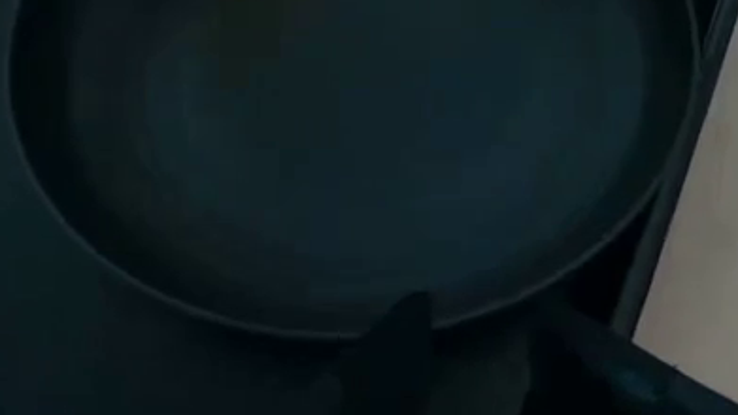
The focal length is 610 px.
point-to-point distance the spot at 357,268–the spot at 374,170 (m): 0.041
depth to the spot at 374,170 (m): 0.231
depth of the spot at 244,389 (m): 0.201
